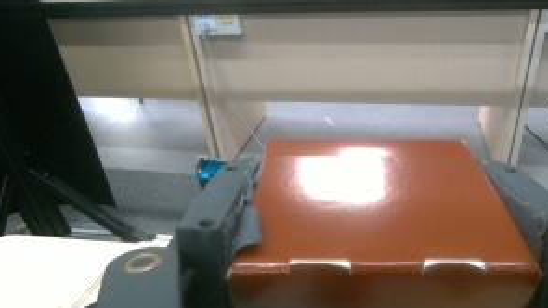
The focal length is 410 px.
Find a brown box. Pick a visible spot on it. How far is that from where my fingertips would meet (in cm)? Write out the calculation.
Where the fingertips would meet: pixel (360, 182), depth ≈ 11.2 cm
Brown box: pixel (385, 282), depth ≈ 6.6 cm
Forward = object depth − fingertip depth = 6.6 − 11.2 = -4.6 cm
Right of the fingertips ≈ 0.0 cm
Down from the fingertips ≈ 1.4 cm
Total distance = √(forward² + right² + down²) = √((-4.6)² + 0.0² + 1.4²) = 4.8 cm
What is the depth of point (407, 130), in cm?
199.2
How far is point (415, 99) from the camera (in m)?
1.467
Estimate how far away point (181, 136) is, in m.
2.046
